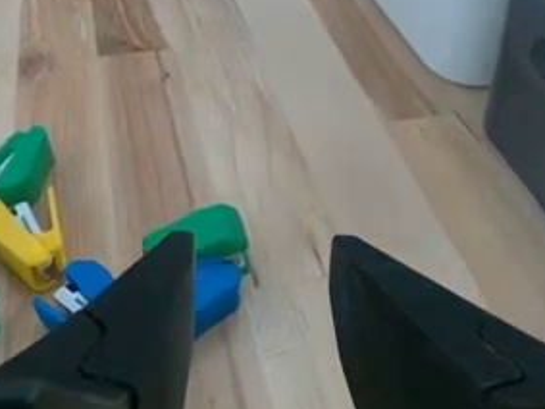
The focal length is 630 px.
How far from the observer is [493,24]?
0.966 feet

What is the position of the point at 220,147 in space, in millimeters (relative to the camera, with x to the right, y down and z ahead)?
(-25, -27, 290)

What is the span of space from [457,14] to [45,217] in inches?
8.25

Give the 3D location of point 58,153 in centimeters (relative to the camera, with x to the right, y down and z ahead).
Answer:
(-9.9, -2.4, 28.1)

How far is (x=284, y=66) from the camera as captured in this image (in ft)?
1.097

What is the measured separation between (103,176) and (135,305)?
0.207 m

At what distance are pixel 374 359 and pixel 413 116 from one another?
240mm

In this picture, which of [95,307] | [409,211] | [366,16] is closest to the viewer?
[95,307]

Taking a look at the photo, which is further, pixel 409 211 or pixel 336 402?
pixel 409 211

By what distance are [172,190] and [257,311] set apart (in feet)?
0.228

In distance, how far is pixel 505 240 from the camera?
0.864 feet

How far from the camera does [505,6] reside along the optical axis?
0.285 metres

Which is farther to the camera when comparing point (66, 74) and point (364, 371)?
point (66, 74)

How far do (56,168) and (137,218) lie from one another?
4.9 centimetres

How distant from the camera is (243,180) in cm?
27.7

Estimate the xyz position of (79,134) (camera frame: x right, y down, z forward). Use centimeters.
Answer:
(-9.3, -3.4, 29.1)

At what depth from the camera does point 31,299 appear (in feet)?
0.752

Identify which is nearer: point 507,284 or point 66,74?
point 507,284

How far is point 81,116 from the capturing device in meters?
0.300

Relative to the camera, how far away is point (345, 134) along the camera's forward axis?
0.988 feet

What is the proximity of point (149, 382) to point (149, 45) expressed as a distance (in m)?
0.299

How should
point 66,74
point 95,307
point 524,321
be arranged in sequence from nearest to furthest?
point 95,307 → point 524,321 → point 66,74

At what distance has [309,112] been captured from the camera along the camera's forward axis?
1.015ft
